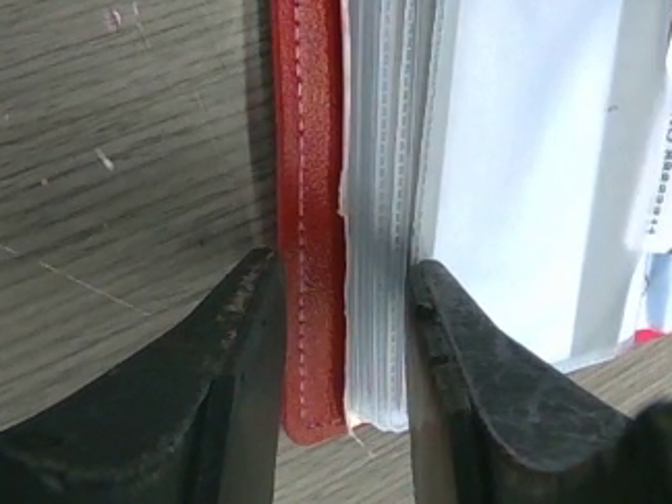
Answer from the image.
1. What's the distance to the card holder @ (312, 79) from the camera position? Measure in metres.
About 0.143 m.
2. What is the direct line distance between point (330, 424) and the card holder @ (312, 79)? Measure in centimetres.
The distance is about 6.7 cm.
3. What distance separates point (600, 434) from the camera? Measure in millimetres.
Looks like 77 mm.
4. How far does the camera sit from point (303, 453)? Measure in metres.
Roughly 0.177 m.
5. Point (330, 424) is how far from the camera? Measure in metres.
Point (330, 424) sits about 0.173 m away.
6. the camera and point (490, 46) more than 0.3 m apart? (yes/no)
no
